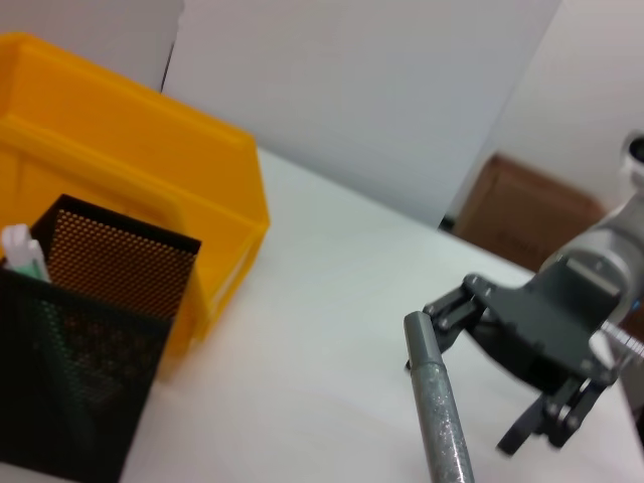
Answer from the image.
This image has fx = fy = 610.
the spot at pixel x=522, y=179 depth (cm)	248.6
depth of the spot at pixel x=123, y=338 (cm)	25.8
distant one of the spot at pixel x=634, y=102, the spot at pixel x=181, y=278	spot at pixel x=634, y=102
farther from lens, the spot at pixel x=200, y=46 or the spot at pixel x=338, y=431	spot at pixel x=200, y=46
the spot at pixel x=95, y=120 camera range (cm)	44.6
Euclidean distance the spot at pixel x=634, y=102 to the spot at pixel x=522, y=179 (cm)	53.7
